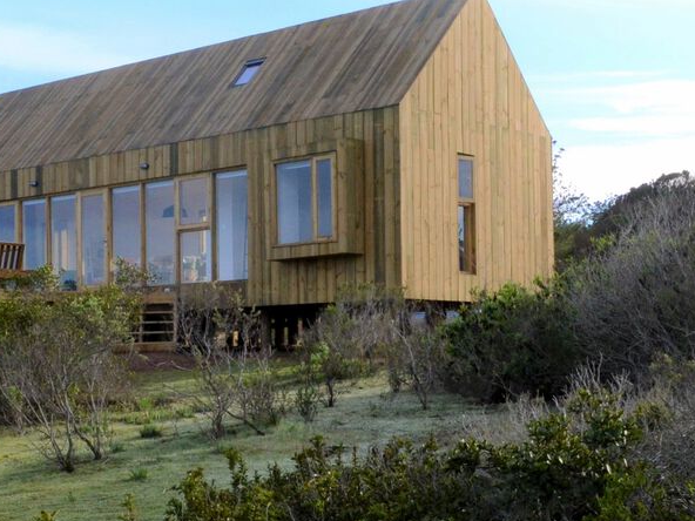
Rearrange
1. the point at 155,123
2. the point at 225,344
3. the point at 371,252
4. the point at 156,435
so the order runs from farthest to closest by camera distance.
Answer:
the point at 155,123 > the point at 371,252 > the point at 225,344 > the point at 156,435

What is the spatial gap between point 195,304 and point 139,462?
33.0 ft

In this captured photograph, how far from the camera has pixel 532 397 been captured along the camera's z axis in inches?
437

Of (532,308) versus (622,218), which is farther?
(622,218)

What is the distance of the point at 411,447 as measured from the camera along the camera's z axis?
7853 millimetres

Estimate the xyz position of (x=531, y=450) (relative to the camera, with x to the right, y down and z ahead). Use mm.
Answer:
(927, 960, 6703)

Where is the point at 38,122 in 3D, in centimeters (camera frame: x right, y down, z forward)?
(-629, -280, 2685)

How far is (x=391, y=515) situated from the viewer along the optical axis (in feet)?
21.5

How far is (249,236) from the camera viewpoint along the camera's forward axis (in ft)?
70.4

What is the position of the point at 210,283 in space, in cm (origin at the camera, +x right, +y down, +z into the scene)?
(-223, 37, 2145)

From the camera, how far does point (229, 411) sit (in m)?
11.6

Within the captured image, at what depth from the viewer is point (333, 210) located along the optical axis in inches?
781

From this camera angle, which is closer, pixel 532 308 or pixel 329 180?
pixel 532 308

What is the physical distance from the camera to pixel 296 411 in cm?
1175

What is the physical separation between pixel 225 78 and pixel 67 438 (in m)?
13.5

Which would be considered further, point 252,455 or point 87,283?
point 87,283

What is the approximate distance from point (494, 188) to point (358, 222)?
318cm

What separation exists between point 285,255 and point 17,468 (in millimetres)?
10225

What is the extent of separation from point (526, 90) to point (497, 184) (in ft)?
6.31

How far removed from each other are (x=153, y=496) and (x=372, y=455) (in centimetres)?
195

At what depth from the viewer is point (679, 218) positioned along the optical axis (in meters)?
13.6

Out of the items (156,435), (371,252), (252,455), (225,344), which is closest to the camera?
(252,455)

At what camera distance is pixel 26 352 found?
1315cm
